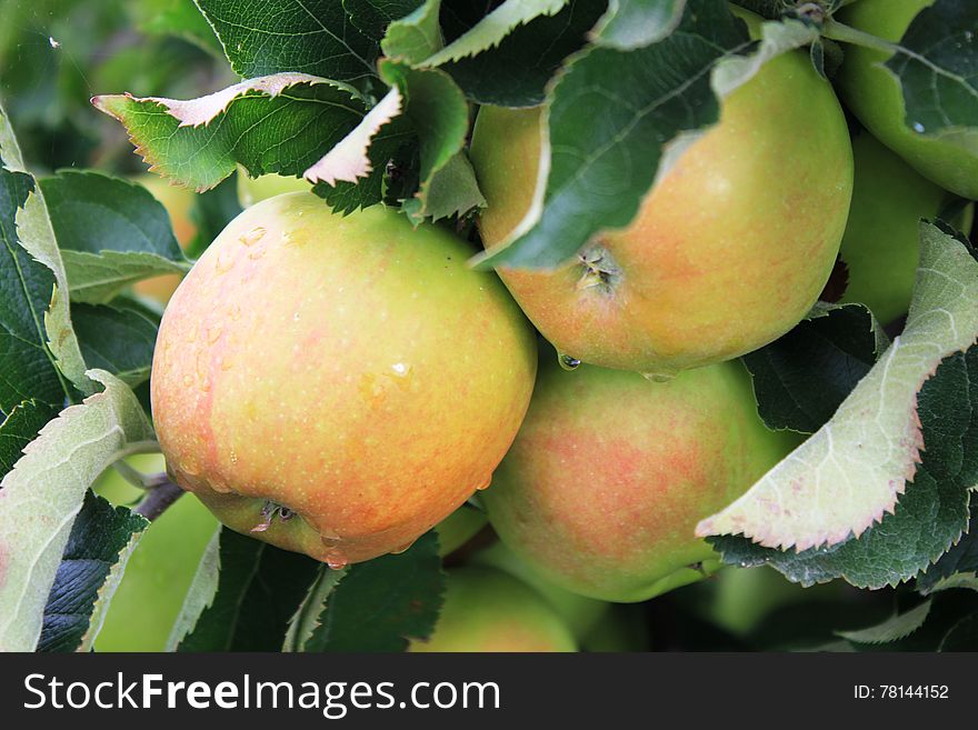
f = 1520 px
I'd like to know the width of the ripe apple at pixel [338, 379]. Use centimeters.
7.7
